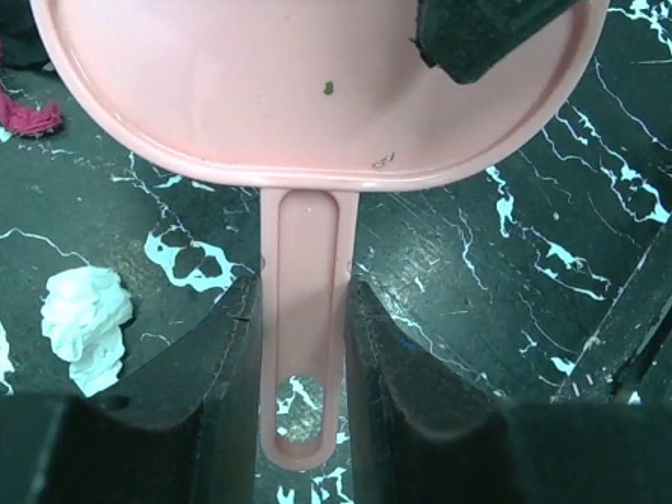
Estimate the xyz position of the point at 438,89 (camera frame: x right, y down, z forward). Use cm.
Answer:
(2.2, -3.5, 12.6)

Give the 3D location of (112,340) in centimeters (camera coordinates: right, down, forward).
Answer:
(-9.3, 3.7, 24.4)

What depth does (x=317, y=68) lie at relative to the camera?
12.2cm

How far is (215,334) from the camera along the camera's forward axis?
0.104 metres

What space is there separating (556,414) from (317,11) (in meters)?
0.103

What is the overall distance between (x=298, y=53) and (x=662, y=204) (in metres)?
0.287

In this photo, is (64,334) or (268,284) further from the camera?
(64,334)

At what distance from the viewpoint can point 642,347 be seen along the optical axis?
1.061 feet

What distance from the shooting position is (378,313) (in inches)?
4.71

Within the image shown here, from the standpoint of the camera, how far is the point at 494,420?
0.040 m

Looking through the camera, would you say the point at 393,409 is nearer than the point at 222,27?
Yes

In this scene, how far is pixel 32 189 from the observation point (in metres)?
0.254

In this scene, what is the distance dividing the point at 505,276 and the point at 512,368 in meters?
0.046

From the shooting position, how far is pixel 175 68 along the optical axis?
12.1cm

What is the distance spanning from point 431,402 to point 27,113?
24.4cm

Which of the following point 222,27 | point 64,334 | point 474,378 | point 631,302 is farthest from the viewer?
point 631,302

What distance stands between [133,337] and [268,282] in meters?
0.139

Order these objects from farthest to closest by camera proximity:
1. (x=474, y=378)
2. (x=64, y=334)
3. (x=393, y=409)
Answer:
(x=474, y=378), (x=64, y=334), (x=393, y=409)

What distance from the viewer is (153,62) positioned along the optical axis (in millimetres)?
120

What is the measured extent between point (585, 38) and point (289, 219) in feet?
0.246

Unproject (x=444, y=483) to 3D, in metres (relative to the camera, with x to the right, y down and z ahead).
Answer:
(0.009, 0.019, 0.050)

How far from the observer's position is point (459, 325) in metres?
0.297

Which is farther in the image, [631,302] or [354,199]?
[631,302]
